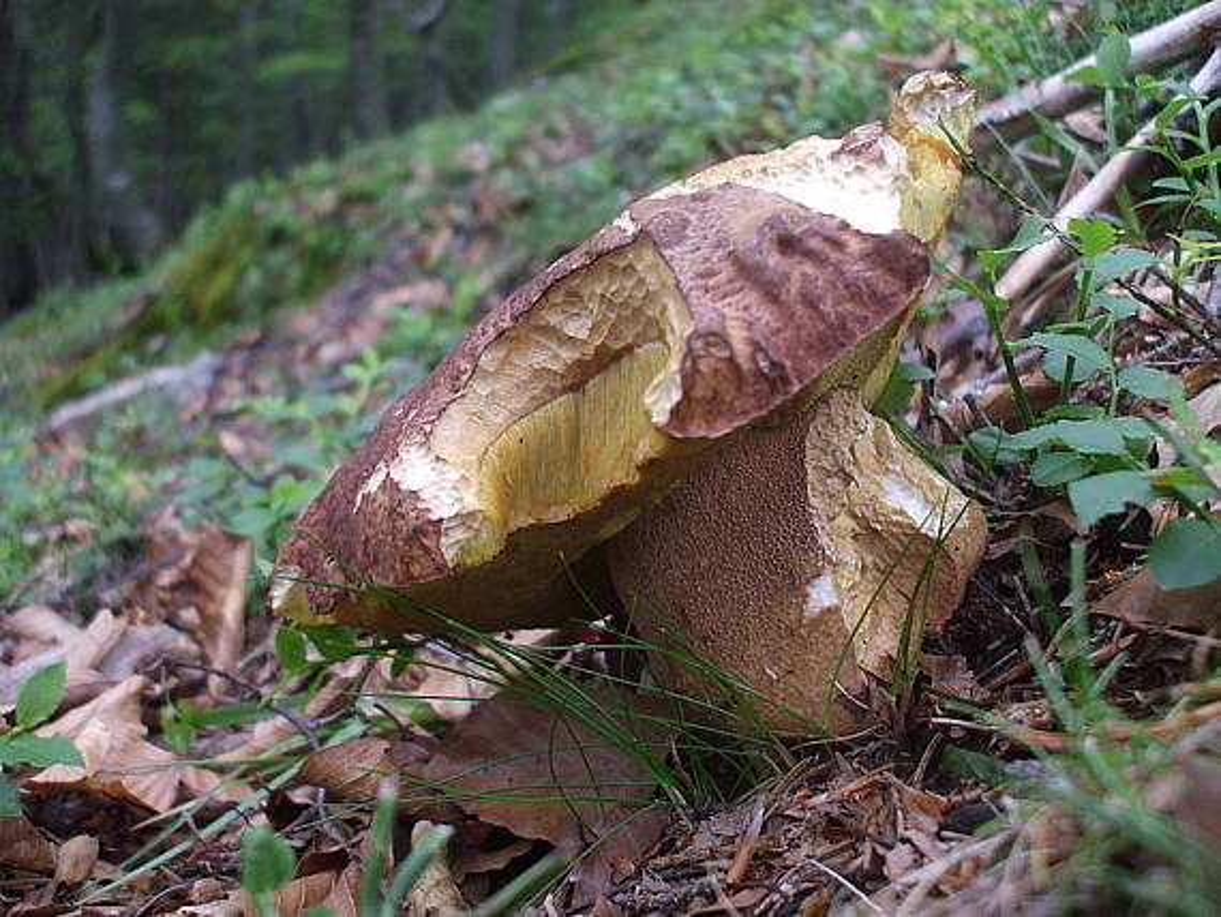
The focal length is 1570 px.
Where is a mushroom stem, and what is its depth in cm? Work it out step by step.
Location: (797, 564)
Edge pixels: (639, 628), (969, 500)
Apparent size = √((969 - 639)² + (628 - 500)²) = 354 px
Actual size ≈ 8.1 cm
Depth = focal length · actual size / apparent size = 1570 · 8.1 / 354 = 35.9 cm
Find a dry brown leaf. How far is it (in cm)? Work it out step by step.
Location: (555, 778)
Edge pixels: (448, 735), (665, 823)
Apparent size = √((665 - 448)² + (823 - 735)²) = 234 px
Actual size ≈ 5.8 cm
Depth = focal length · actual size / apparent size = 1570 · 5.8 / 234 = 38.9 cm
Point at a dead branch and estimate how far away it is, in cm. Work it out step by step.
Location: (138, 386)
Edge pixels: (43, 427), (223, 361)
Apparent size = √((223 - 43)² + (427 - 361)²) = 192 px
Actual size ≈ 13.2 cm
Depth = focal length · actual size / apparent size = 1570 · 13.2 / 192 = 107.9 cm
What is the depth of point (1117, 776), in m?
0.264
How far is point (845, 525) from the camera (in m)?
0.359
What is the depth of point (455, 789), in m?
0.384
